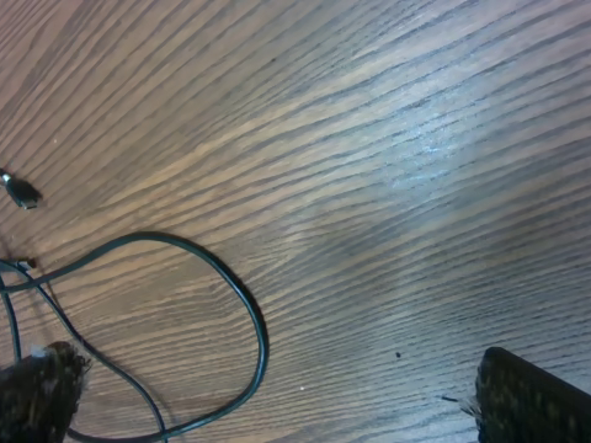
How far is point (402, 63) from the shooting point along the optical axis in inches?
6.76

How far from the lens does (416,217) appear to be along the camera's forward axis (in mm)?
179

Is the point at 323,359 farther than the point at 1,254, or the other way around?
the point at 1,254

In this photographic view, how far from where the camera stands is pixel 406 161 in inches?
6.98

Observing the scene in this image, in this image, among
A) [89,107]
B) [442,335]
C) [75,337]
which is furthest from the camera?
[75,337]

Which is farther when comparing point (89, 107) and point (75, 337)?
point (75, 337)

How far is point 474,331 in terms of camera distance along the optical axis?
178 millimetres

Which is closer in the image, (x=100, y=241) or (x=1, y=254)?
(x=100, y=241)

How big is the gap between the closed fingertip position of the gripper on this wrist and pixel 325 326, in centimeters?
11.3

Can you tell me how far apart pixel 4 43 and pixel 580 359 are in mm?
374

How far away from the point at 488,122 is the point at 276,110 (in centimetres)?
9.5

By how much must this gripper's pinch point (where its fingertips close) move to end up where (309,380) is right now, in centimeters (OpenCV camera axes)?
(1.0, 5.1, 11.9)

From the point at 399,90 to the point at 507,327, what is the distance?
0.11 meters

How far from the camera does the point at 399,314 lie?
0.19 meters

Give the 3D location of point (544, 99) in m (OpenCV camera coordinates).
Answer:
(0.096, -0.047, 0.155)

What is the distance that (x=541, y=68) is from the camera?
153mm

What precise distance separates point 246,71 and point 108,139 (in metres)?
0.10

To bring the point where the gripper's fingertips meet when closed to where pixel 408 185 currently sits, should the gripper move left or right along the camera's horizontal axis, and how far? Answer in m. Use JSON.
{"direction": "right", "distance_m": 0.052}

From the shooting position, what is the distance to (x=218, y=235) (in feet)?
0.72

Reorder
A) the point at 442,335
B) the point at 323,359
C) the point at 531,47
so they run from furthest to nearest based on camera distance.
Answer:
the point at 323,359
the point at 442,335
the point at 531,47

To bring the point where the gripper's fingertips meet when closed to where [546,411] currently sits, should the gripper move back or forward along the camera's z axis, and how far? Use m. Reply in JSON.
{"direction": "back", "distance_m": 0.021}

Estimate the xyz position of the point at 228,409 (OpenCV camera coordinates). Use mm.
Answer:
(-40, 111, 234)

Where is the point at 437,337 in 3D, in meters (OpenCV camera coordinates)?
(0.065, 0.053, 0.184)

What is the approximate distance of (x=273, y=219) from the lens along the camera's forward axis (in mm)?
206

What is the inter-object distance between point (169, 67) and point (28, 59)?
4.58 inches

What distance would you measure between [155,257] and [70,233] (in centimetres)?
7.3

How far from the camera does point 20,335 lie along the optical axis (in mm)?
306
